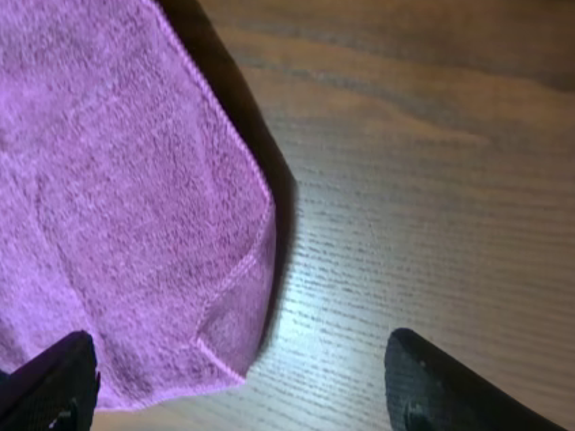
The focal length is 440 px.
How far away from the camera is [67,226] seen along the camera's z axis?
236 mm

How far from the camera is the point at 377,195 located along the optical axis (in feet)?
0.586

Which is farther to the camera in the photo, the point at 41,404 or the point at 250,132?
the point at 250,132

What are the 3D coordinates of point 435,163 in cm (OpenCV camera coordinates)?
(5.4, -1.9, 16.9)

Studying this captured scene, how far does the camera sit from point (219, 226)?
0.652 feet

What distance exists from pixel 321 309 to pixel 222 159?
3.15 inches

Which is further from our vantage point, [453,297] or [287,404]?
[287,404]

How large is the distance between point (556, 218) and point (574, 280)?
24mm

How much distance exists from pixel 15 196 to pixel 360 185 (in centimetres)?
19.9

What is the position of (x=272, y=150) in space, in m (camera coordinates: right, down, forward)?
(-0.007, -0.028, 0.186)

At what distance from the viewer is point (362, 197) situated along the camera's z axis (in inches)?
7.13

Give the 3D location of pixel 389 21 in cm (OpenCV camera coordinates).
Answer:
(3.6, -6.9, 15.8)

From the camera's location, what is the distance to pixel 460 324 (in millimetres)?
184

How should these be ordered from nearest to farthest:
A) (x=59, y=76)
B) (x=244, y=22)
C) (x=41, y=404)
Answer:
1. (x=41, y=404)
2. (x=244, y=22)
3. (x=59, y=76)

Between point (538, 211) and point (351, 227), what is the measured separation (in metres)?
0.065

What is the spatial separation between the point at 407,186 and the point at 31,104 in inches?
7.58

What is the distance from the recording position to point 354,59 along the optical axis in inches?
6.53

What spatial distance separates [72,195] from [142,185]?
49 millimetres

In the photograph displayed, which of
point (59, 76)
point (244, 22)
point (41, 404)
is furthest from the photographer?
point (59, 76)

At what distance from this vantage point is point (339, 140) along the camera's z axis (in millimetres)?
177

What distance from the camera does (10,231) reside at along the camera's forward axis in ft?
0.833

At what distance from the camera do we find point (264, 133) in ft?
0.607
